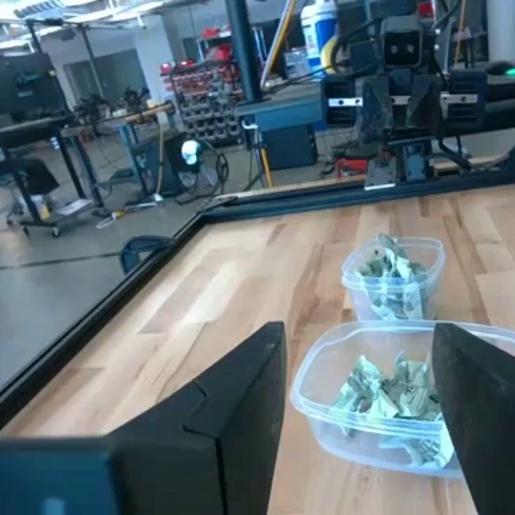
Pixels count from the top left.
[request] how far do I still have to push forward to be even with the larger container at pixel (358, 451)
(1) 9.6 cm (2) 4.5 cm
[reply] (1) 9.6 cm
